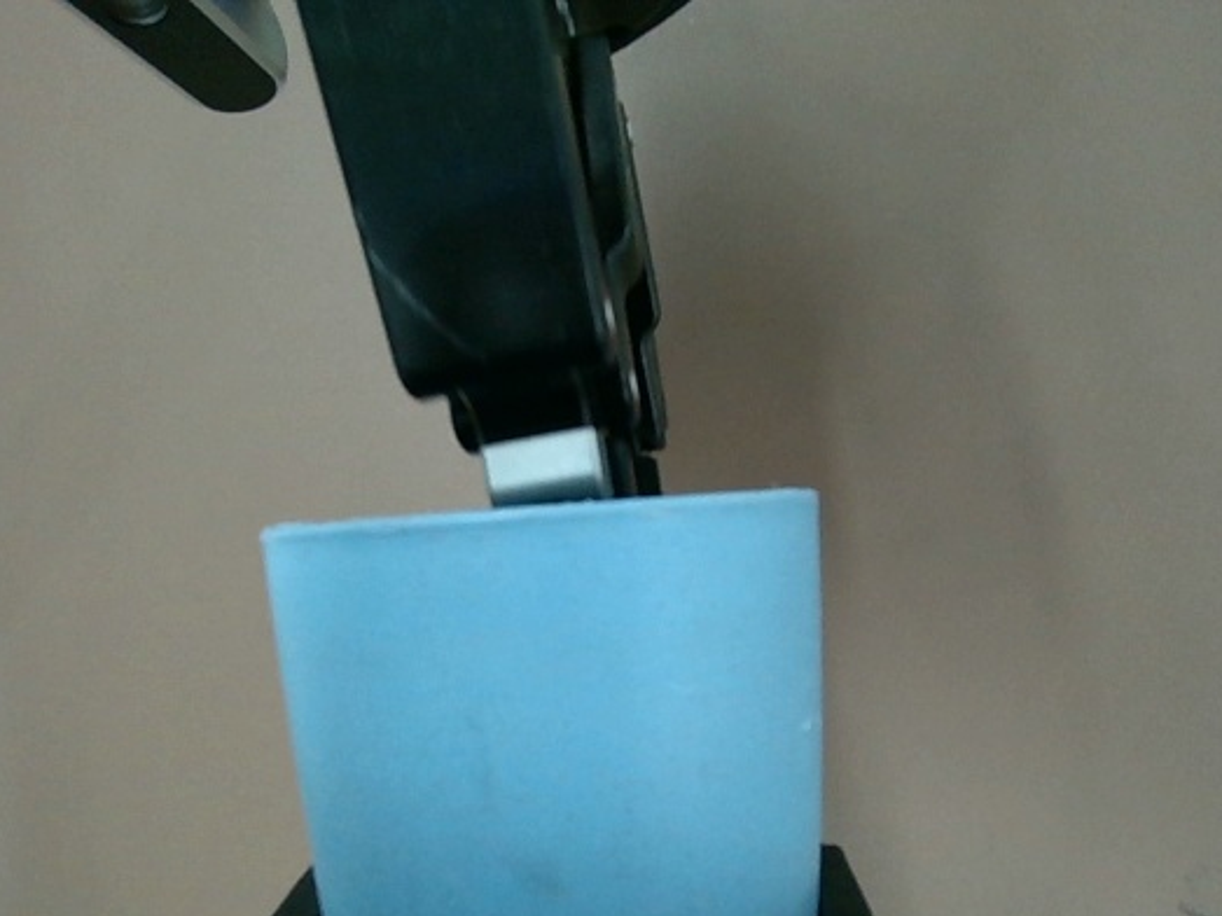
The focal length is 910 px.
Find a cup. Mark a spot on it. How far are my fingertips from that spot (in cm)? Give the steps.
Where the fingertips would meet: at (583, 913), depth ≈ 16.4 cm
Cup: at (552, 706), depth ≈ 10.2 cm
Ahead = object depth - fingertip depth = 10.2 - 16.4 = -6.2 cm
Right of the fingertips ≈ 0.0 cm
Down from the fingertips ≈ -4.7 cm
Total distance = √(ahead² + right² + down²) = √((-6.2)² + 0.0² + (-4.7)²) = 7.8 cm
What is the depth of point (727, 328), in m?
0.434
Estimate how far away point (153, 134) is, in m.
0.460
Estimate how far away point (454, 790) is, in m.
0.104
